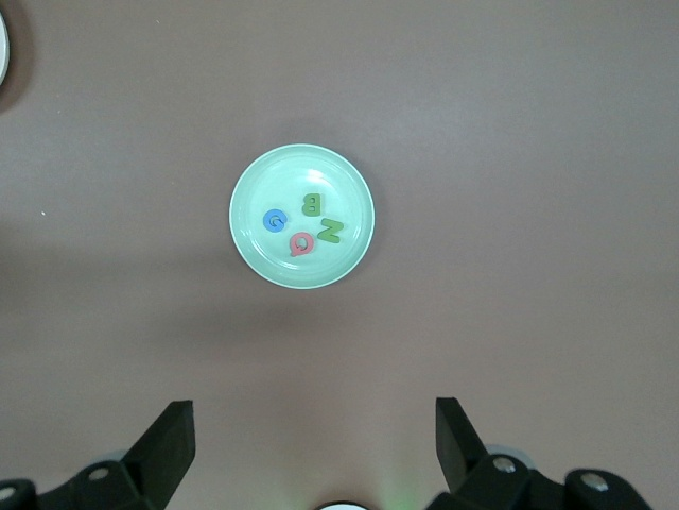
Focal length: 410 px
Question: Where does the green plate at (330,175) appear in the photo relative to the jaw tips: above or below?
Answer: Above.

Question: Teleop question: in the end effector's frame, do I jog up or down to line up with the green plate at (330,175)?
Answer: Up.

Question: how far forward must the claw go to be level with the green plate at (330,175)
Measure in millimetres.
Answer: 424 mm.

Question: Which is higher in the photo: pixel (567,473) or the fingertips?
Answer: The fingertips.

